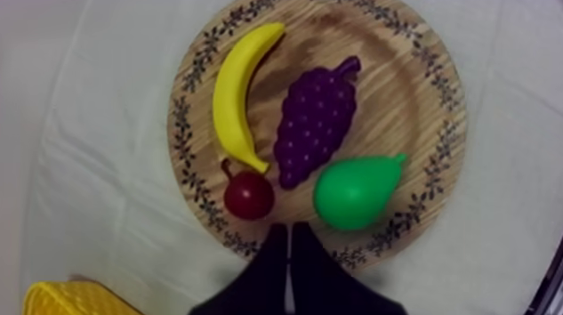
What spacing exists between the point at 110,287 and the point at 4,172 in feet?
0.84

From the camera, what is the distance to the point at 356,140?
13.68 inches

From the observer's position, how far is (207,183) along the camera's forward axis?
379mm

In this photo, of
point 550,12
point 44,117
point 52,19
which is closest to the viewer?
point 550,12

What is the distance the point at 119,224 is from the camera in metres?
0.42

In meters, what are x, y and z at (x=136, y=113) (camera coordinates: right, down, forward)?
(-0.186, -0.057, 0.412)

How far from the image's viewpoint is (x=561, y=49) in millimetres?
286

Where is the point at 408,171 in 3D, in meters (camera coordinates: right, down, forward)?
(0.127, 0.014, 0.328)

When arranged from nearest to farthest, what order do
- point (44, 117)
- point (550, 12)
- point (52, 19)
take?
point (550, 12) < point (52, 19) < point (44, 117)

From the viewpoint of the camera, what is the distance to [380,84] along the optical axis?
13.40 inches

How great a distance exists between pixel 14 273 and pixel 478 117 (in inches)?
30.93

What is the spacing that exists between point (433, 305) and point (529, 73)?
0.917 feet

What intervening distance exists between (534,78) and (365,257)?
0.28m

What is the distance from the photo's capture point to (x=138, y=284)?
0.42 m

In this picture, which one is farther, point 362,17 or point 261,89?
point 261,89

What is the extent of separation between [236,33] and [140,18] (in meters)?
0.15

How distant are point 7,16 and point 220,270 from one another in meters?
0.45

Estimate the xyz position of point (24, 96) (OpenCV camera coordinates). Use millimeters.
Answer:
(-388, -94, 407)

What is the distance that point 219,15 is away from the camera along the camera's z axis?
0.37 metres

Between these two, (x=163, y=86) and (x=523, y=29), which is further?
(x=163, y=86)

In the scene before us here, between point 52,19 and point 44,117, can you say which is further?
point 44,117

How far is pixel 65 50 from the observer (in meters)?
0.44

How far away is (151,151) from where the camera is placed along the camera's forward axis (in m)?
0.41
